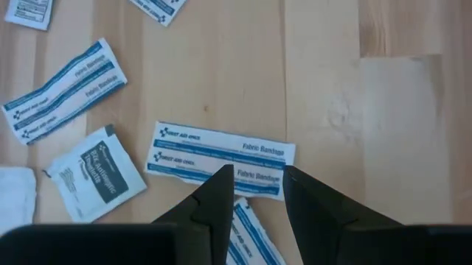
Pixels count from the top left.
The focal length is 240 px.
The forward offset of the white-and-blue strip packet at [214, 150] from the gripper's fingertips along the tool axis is 1.4 inches.
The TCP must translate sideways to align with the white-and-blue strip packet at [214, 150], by 0.9 inches left.
